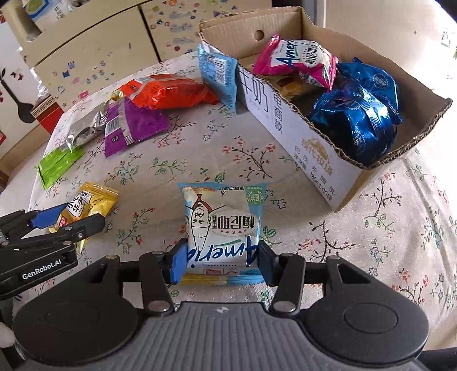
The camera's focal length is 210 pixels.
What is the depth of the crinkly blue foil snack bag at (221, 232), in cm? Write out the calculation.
Actual span: about 4.6 cm
Edge pixels: (186, 232), (259, 234)
Span in pixels = sqrt((259 - 186)^2 + (234 - 232)^2) = 73 px
Distance from the camera = focal length * actual span / span in pixels = 210 * 4.6 / 73 = 13.2 cm
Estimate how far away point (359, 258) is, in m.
0.15
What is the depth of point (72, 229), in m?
0.14
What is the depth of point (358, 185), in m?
0.12
